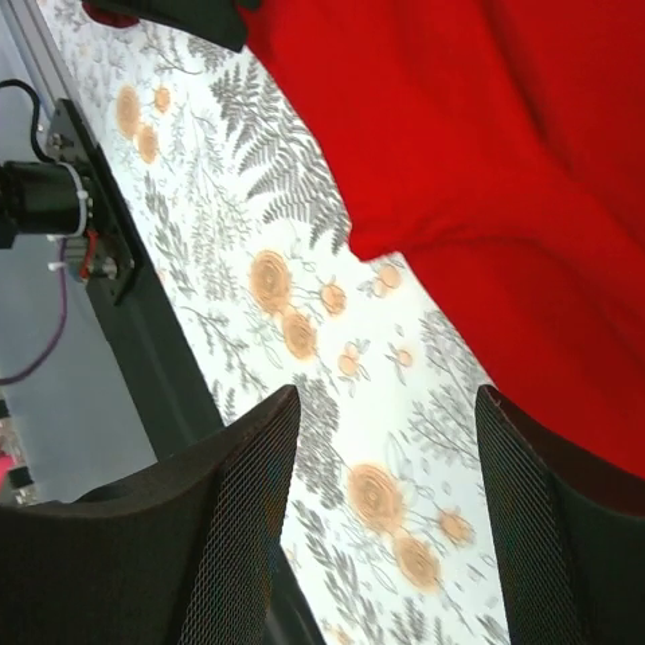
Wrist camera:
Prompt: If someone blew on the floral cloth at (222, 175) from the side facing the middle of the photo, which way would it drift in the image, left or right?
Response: Left

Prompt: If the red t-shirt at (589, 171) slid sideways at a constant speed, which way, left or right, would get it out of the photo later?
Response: Left

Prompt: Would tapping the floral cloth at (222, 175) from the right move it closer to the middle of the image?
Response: No

